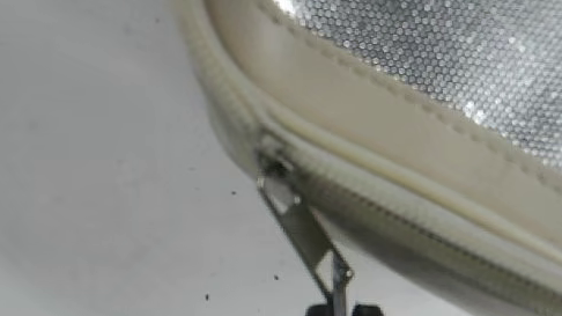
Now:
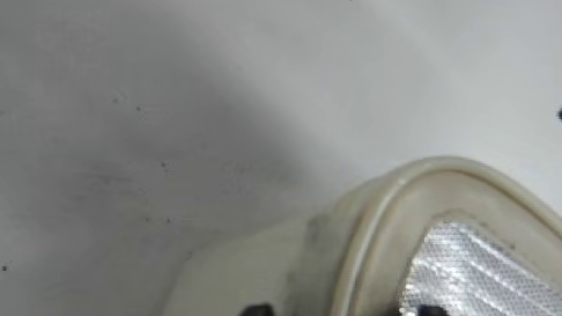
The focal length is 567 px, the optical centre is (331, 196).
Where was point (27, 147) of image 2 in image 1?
out of view
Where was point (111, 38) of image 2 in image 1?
out of view
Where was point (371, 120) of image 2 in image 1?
out of view
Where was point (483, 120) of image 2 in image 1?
out of view
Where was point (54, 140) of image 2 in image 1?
out of view
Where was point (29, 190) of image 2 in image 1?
out of view
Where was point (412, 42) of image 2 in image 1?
out of view
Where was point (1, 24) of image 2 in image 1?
out of view
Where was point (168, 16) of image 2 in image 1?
out of view
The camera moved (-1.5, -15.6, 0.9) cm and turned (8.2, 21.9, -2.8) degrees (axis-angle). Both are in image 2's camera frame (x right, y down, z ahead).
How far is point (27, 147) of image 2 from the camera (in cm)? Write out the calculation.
In image 1: out of view, so can't triangulate
Depth by eye ≈ 21.6 cm
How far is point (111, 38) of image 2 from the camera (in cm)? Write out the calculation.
In image 1: out of view, so can't triangulate
Depth by eye ≈ 23.5 cm
